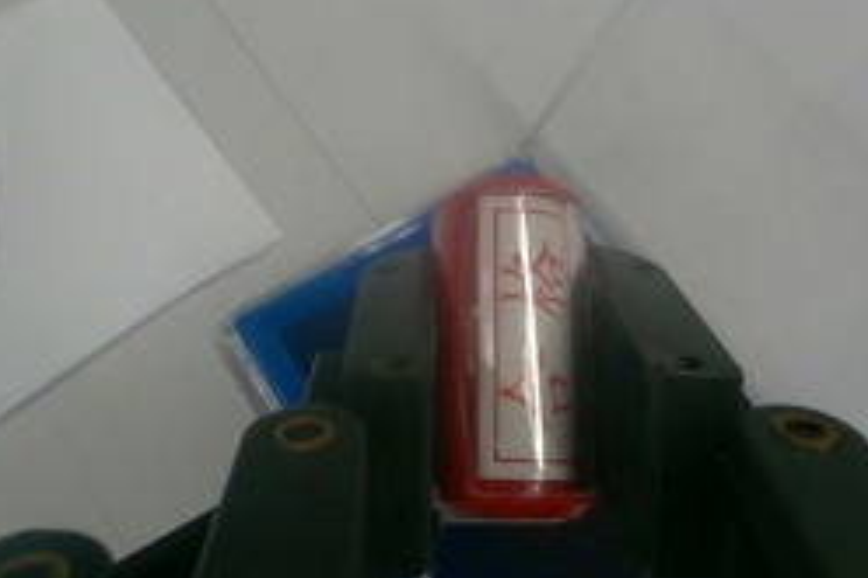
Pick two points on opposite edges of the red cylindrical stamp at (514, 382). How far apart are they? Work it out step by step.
Physical size ≈ 4.3 cm
Endpoints: (511, 176), (516, 516)
Apparent size = sqrt((516 - 511)^2 + (516 - 176)^2) = 340 px
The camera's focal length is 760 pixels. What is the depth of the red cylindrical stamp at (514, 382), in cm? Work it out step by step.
Depth = focal length * physical size / apparent size = 760 * 4.3 / 340 = 9.6 cm
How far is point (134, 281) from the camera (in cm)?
18.9
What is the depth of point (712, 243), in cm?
20.3
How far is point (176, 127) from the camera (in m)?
0.206
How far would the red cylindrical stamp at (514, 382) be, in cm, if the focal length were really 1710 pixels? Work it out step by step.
Depth = focal length * physical size / apparent size = 1710 * 4.3 / 340 = 21.6 cm
